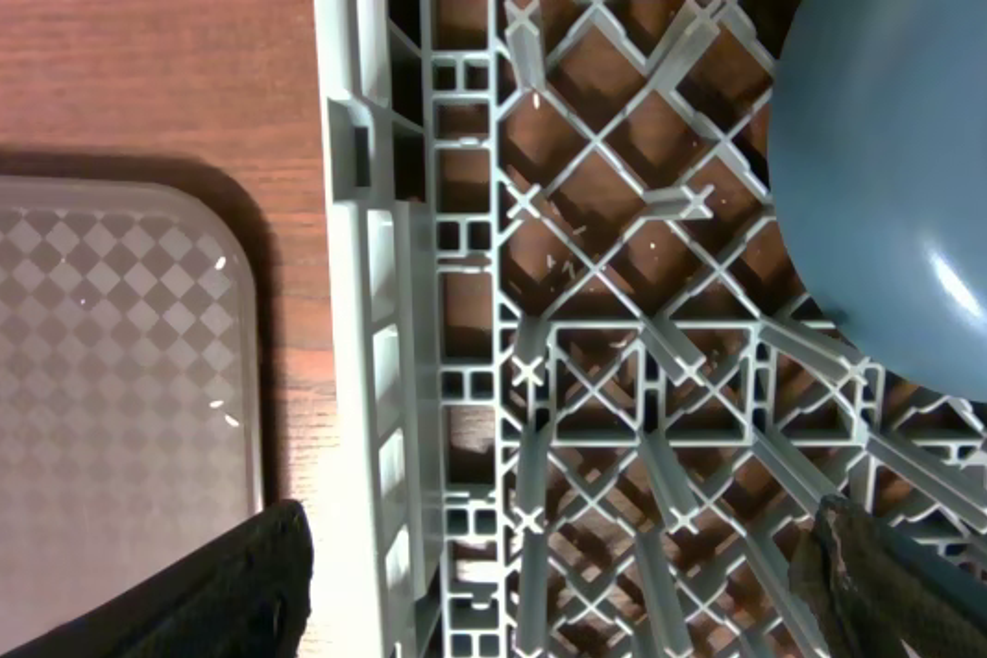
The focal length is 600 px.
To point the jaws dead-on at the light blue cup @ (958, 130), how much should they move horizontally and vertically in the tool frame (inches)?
It's 4.4 inches to the right and 2.1 inches up.
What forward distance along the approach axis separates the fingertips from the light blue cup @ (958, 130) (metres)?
0.100 metres or so.
